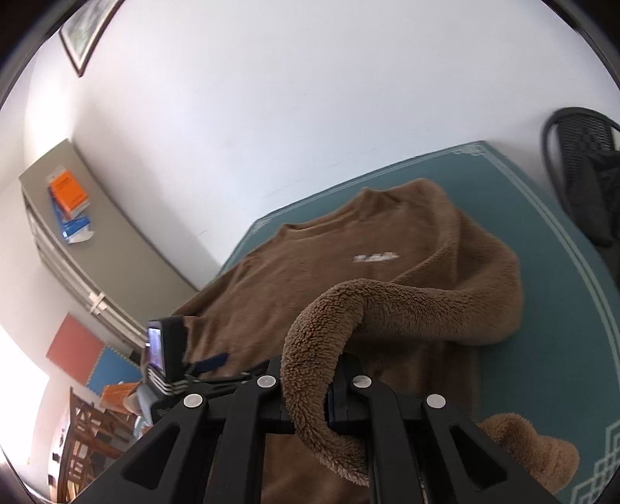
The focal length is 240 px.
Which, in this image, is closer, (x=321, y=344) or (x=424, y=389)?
(x=321, y=344)

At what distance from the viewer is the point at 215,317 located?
1.231 feet

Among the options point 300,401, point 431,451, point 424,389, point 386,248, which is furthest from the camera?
point 386,248

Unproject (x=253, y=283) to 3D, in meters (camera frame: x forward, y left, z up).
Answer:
(0.390, 0.099, -0.030)

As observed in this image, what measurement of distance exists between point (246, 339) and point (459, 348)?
0.252 m

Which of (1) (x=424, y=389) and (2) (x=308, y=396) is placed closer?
(2) (x=308, y=396)

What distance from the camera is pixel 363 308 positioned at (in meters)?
0.095

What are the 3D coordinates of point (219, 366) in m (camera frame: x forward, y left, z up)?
(0.283, 0.126, -0.135)

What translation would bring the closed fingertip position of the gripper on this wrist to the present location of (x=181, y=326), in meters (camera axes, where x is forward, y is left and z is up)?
(0.068, 0.126, -0.021)

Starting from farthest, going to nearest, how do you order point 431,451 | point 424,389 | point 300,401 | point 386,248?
point 386,248 → point 424,389 → point 300,401 → point 431,451

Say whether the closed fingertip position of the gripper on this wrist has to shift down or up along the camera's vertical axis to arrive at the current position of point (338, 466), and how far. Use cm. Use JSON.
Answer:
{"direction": "down", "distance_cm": 3.0}

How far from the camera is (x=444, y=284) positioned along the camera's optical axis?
0.199m

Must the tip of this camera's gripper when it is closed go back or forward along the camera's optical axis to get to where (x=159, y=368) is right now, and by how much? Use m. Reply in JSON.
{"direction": "forward", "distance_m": 0.052}

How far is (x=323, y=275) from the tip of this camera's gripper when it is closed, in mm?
191

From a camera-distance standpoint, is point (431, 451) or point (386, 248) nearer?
point (431, 451)

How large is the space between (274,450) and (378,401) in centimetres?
17.7

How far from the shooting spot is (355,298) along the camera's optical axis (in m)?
0.093

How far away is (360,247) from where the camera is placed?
32.8 centimetres

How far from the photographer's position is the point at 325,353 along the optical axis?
80mm

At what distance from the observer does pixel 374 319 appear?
0.099m

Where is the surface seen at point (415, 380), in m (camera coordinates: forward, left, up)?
(0.164, -0.082, -0.092)

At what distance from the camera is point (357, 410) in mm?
66

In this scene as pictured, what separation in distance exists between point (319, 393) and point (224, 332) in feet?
0.993

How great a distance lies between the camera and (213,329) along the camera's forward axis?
356mm

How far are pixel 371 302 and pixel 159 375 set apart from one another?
21.4cm

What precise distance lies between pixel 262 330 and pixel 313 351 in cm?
23.2

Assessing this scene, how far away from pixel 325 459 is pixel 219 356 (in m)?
0.275
